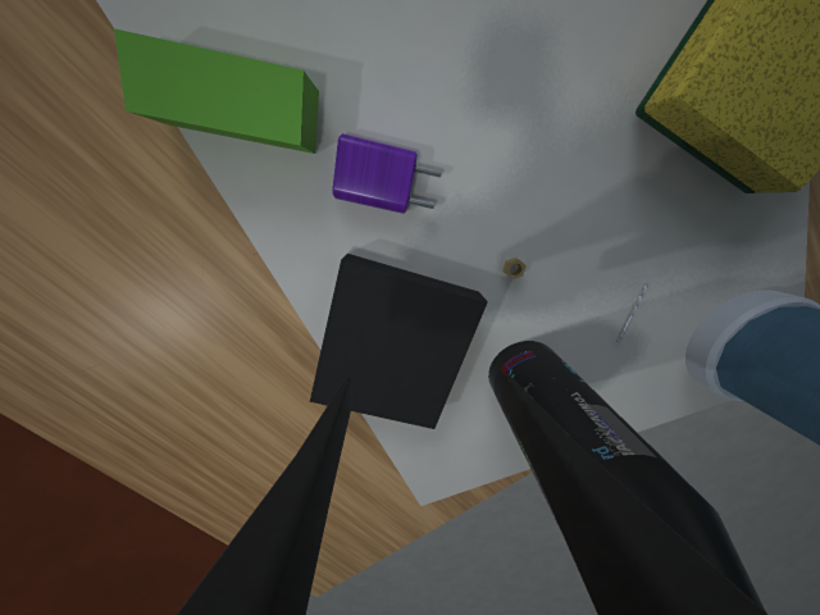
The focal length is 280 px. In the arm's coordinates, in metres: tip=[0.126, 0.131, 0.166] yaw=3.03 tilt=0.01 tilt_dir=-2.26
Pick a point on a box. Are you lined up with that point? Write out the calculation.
Box: at (395, 341)
Going straight down, the gripper lands at: (418, 325)
Offset right in the picture ≈ -0.016 m
Offset up in the picture ≈ -0.012 m
Picture right, in the arm's axes = (cos(yaw), sin(yaw)) = (cos(3.03), sin(3.03)) = (-0.994, 0.111)
Picture up, in the arm's axes = (-sin(yaw), cos(yaw)) = (-0.111, -0.994)
Move = offset right × picture right + offset up × picture up = -0.016 × (-0.994, 0.111) + (-0.012) × (-0.111, -0.994) = (0.017, 0.010) m
Goal = tip + move = (0.126, 0.131) + (0.017, 0.010) = (0.143, 0.141) m
Length of the move = √(0.017² + 0.010²) = 0.01972 m
Lined up (within 0.02 m)? 0.01972 < 0.02, so yes
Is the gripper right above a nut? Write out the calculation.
Nut: at (519, 268)
Going straight down, the gripper lands at: (418, 325)
Offset right in the picture ≈ 0.074 m
Offset up in the picture ≈ 0.033 m
Picture right, in the arm's axes = (cos(yaw), sin(yaw)) = (cos(3.03), sin(3.03)) = (-0.994, 0.111)
Picture up, in the arm's axes = (-sin(yaw), cos(yaw)) = (-0.111, -0.994)
Move = offset right × picture right + offset up × picture up = 0.074 × (-0.994, 0.111) + 0.033 × (-0.111, -0.994) = (-0.077, -0.025) m
Goal = tip + move = (0.126, 0.131) + (-0.077, -0.025) = (0.049, 0.106) m
Length of the move = √((-0.077)² + (-0.025)²) = 0.081 m
Lined up (within 0.02 m)? 0.081 ≥ 0.02, so no
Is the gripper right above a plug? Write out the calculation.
Plug: at (377, 174)
Going straight down, the gripper lands at: (418, 325)
Offset right in the picture ≈ -0.025 m
Offset up in the picture ≈ 0.095 m
Picture right, in the arm's axes = (cos(yaw), sin(yaw)) = (cos(3.03), sin(3.03)) = (-0.994, 0.111)
Picture up, in the arm's axes = (-sin(yaw), cos(yaw)) = (-0.111, -0.994)
Move = offset right × picture right + offset up × picture up = -0.025 × (-0.994, 0.111) + 0.095 × (-0.111, -0.994) = (0.014, -0.097) m
Goal = tip + move = (0.126, 0.131) + (0.014, -0.097) = (0.140, 0.034) m
Length of the move = √(0.014² + (-0.097)²) = 0.098 m
Lined up (within 0.02 m)? 0.098 ≥ 0.02, so no
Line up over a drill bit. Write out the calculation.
Drill bit: at (631, 315)
Going straight down, the gripper lands at: (418, 325)
Offset right in the picture ≈ 0.166 m
Offset up in the picture ≈ -0.005 m (measured parallel to the ground, though from here the point appears above the landing spot)
Picture right, in the arm's axes = (cos(yaw), sin(yaw)) = (cos(3.03), sin(3.03)) = (-0.994, 0.111)
Picture up, in the arm's axes = (-sin(yaw), cos(yaw)) = (-0.111, -0.994)
Move = offset right × picture right + offset up × picture up = 0.166 × (-0.994, 0.111) + (-0.005) × (-0.111, -0.994) = (-0.164, 0.023) m
Goal = tip + move = (0.126, 0.131) + (-0.164, 0.023) = (-0.038, 0.154) m
Length of the move = √((-0.164)² + 0.023²) = 0.166 m
Already lined up (within 0.02 m)? 0.166 ≥ 0.02, so no
